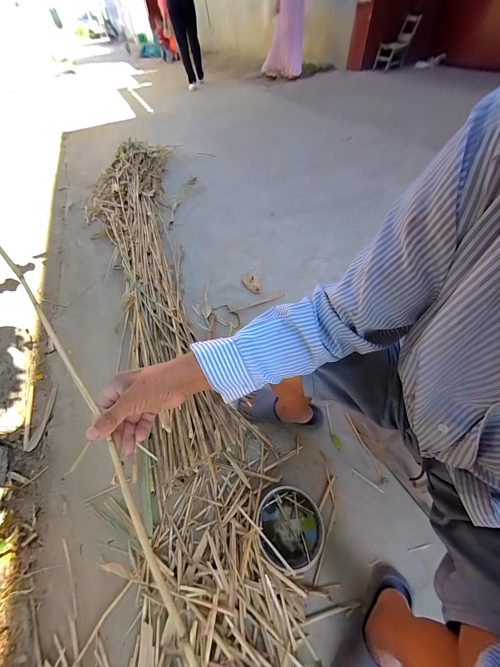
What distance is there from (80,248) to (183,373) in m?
1.618

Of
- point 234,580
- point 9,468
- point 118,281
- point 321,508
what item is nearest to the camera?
point 234,580

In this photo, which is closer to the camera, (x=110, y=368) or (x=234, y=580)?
(x=234, y=580)

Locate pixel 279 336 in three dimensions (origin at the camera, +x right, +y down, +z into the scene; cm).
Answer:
(4.2, 0.5, 33.8)

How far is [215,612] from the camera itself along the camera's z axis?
52.8cm

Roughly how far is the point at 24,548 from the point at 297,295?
3.910ft

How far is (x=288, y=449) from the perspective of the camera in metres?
0.752

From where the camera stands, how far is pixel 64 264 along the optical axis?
4.621ft

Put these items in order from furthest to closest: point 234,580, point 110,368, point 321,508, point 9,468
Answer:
point 110,368, point 9,468, point 321,508, point 234,580

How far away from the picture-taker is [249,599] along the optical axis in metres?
0.551

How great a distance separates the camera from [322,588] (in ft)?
1.870

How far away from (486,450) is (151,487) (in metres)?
0.768

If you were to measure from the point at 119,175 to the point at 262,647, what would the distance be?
7.660 feet

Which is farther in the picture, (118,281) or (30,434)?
(118,281)

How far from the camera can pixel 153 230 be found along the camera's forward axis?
4.407 ft

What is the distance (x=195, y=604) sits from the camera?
542mm

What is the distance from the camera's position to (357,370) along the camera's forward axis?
0.408m

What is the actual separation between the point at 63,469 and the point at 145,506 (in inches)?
12.41

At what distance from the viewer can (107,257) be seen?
130.4cm

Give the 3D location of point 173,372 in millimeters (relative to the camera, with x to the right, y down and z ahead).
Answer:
(-97, 50, 302)

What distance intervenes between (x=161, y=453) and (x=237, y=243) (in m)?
1.169

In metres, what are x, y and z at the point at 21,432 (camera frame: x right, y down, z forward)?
(-0.790, 0.342, 0.824)

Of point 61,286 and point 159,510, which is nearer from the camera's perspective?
point 159,510
